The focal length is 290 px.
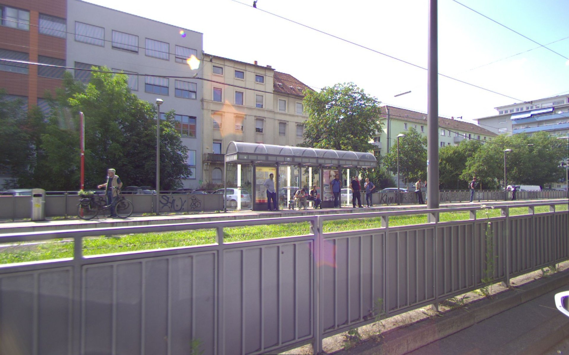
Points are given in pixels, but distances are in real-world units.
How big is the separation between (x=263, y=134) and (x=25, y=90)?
87.0 ft

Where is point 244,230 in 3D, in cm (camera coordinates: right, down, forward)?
(-134, 155, 924)

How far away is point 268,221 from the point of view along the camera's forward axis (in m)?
11.8

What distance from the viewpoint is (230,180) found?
39922mm

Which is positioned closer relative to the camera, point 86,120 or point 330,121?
point 86,120

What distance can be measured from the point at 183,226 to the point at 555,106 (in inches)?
4115

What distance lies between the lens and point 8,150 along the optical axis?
65.4 ft

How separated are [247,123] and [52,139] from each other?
25004 millimetres

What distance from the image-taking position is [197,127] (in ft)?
124

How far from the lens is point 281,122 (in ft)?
148

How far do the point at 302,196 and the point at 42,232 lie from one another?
33.0 ft

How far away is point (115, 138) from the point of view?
2151 centimetres

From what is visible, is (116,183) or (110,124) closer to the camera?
(116,183)

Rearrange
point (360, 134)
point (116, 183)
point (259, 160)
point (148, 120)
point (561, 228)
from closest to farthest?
point (561, 228) → point (116, 183) → point (259, 160) → point (148, 120) → point (360, 134)

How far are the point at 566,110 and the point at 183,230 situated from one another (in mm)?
103021

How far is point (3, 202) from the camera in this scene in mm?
9716

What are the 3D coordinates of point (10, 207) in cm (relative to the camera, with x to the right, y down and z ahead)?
(-925, 90, 977)

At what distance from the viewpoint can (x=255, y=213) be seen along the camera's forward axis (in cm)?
1170

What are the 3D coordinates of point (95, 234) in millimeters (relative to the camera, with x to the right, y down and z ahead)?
(-5435, 1505, 8289)

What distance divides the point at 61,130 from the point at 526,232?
2421 cm

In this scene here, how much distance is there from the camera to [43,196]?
10129mm

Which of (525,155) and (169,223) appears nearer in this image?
(169,223)

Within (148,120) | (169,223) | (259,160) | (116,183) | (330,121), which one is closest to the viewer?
(169,223)
